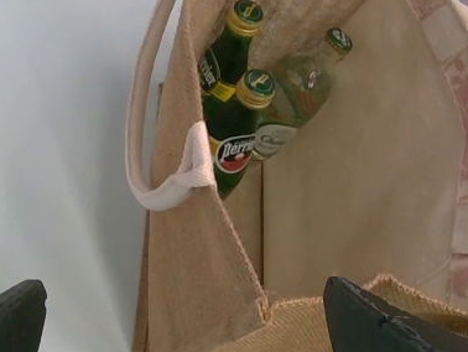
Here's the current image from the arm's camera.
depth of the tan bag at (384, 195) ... 16.1 in
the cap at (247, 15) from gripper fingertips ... 12.0 in
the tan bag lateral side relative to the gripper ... Right
